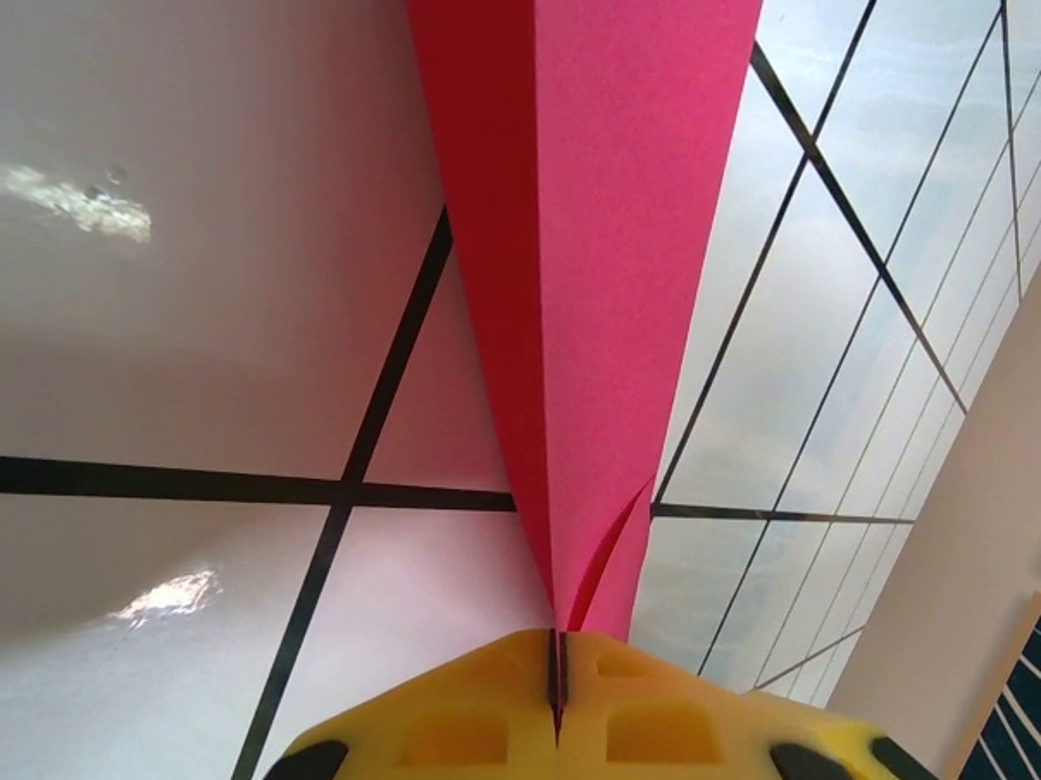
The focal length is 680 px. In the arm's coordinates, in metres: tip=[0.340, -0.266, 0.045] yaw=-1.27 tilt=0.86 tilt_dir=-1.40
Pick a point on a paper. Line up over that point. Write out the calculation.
Paper: pixel (583, 112)
Spot straight below the gripper: (398, 548)
Offset right in the image ≈ 0.033 m
Offset up in the image ≈ 0.065 m
Image right, in the arm's axes = (cos(yaw), sin(yaw)) = (cos(-1.27), sin(-1.27)) = (0.296, -0.955)
Image up, in the arm's axes = (-sin(yaw), cos(yaw)) = (0.955, 0.296)
Move = offset right × image right + offset up × image up = 0.033 × (0.296, -0.955) + 0.065 × (0.955, 0.296) = (0.072, -0.012) m
Goal = tip + move = (0.340, -0.266) + (0.072, -0.012) = (0.412, -0.278) m
Distance to move = √(0.072² + (-0.012)²) = 0.073 m
Lined up before the move (within 0.02 m)? 0.073 ≥ 0.02, so no
